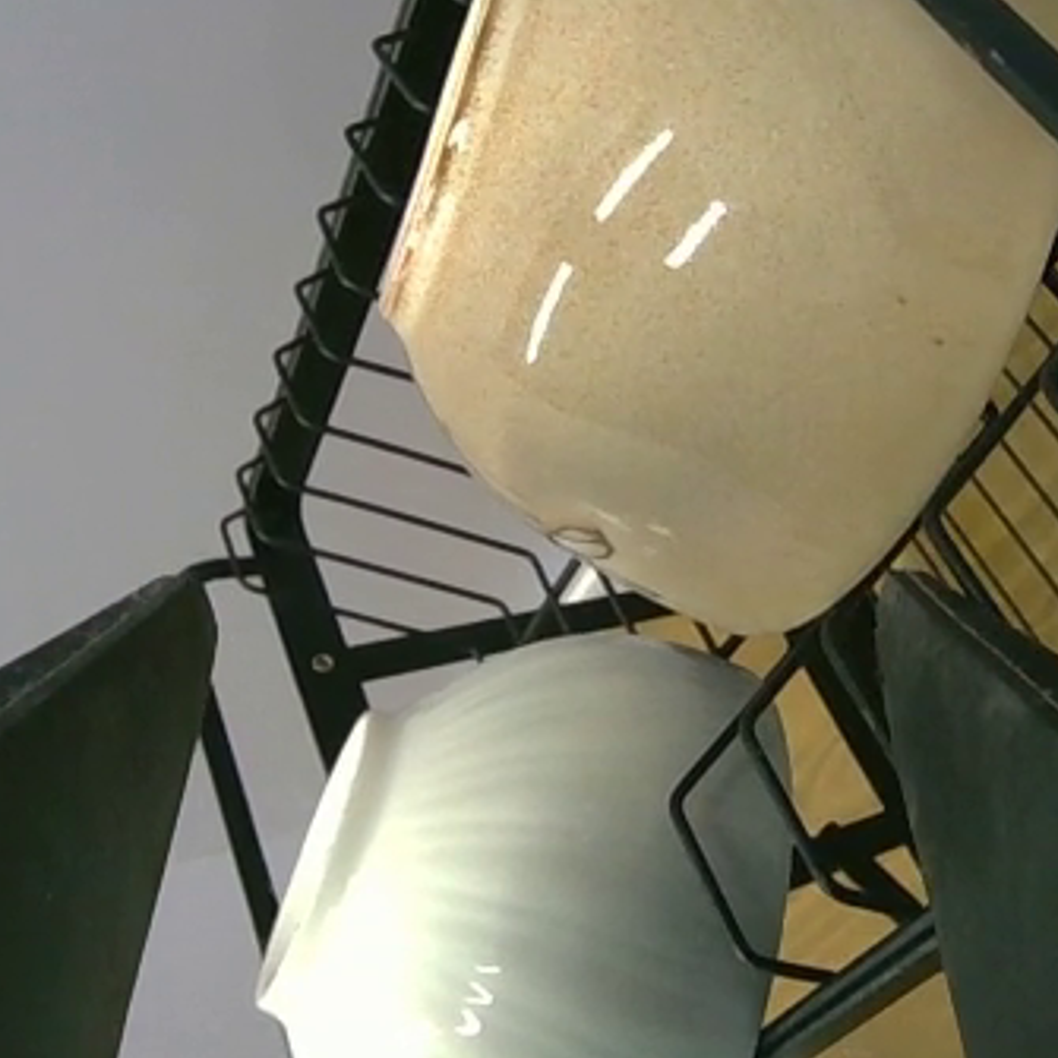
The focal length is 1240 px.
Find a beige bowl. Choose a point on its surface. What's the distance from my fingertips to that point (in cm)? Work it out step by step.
Where the fingertips would meet: pixel (539, 610), depth ≈ 14.9 cm
Beige bowl: pixel (712, 279), depth ≈ 14.1 cm
Ahead = object depth - fingertip depth = 14.1 - 14.9 = -0.8 cm
Right of the fingertips ≈ 2.0 cm
Down from the fingertips ≈ -3.8 cm
Straight-line distance = √(ahead² + right² + down²) = √((-0.8)² + 2.0² + (-3.8)²) = 4.4 cm
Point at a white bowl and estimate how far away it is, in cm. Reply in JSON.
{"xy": [513, 999], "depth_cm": 18.4}
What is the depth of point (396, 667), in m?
0.350
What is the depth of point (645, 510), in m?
0.159
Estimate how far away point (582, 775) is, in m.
0.198
